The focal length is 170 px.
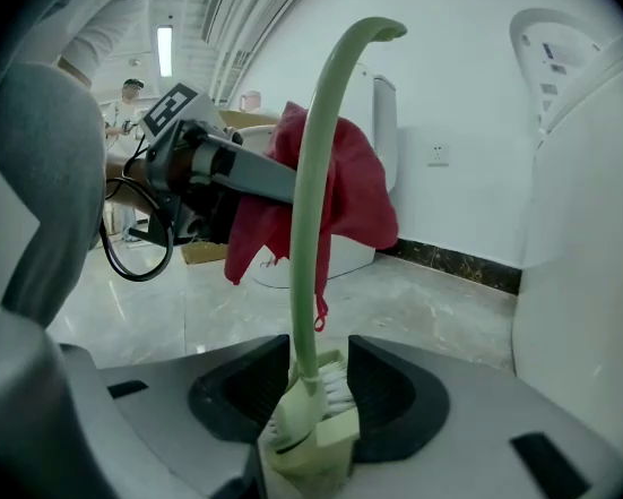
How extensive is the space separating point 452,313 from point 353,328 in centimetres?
26.9

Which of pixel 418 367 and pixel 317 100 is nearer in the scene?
pixel 418 367

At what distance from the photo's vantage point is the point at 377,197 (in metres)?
0.110

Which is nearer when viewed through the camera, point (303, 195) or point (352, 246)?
point (303, 195)

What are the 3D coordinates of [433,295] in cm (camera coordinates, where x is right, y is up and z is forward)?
(36.1, -13.6, 42.9)

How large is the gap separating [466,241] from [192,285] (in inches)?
38.10

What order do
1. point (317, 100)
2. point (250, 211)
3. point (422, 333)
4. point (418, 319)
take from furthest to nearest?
point (418, 319) > point (422, 333) > point (250, 211) > point (317, 100)

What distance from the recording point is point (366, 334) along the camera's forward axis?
0.313 meters

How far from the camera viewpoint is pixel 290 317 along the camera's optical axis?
0.369 m

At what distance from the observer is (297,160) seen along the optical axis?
0.120m

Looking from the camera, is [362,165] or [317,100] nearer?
[317,100]

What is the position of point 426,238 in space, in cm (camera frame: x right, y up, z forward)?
(47.6, 4.9, 62.3)

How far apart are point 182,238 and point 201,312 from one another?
30.6 centimetres

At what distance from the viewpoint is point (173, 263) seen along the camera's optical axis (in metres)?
0.674

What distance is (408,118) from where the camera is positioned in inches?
22.39

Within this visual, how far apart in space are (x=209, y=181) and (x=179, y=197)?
3.0 cm

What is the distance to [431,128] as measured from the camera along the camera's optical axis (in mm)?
510

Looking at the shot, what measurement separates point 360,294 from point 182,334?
448mm

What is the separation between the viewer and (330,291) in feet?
1.608

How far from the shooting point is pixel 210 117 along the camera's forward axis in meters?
0.129

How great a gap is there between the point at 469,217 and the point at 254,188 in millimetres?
708

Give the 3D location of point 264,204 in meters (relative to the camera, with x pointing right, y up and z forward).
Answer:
(-0.039, 0.037, 0.135)

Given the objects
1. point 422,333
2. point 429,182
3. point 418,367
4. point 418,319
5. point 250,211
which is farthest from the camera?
point 429,182
